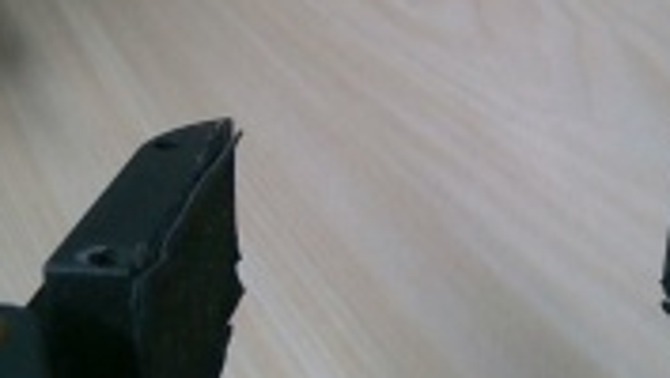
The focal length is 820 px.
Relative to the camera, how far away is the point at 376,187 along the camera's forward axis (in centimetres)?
21.8

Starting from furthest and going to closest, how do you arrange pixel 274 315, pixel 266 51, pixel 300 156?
pixel 266 51 > pixel 300 156 > pixel 274 315

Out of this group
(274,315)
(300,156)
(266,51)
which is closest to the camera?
(274,315)

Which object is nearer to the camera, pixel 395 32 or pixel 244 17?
pixel 395 32

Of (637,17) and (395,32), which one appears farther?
(395,32)

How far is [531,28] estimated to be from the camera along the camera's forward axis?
0.763 feet

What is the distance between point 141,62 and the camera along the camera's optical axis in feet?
0.927

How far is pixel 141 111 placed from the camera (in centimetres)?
26.8

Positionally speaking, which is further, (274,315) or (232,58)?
(232,58)

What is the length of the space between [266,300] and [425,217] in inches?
1.77

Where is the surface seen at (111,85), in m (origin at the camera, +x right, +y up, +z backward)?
(-0.076, 0.036, -0.281)

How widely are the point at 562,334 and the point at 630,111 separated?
6.3 cm

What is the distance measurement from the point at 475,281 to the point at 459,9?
9.4 centimetres

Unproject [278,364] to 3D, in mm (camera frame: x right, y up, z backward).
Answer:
(-13, -41, -198)

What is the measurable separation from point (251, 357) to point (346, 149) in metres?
0.063

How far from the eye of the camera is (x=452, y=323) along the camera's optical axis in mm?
189

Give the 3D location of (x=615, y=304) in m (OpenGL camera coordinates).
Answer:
(0.061, -0.025, -0.178)

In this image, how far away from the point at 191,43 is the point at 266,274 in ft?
0.336

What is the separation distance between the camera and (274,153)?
9.37 inches

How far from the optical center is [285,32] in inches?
10.53

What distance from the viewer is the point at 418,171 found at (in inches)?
8.52

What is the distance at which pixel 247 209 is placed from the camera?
9.02 inches

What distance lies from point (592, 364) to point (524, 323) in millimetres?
17
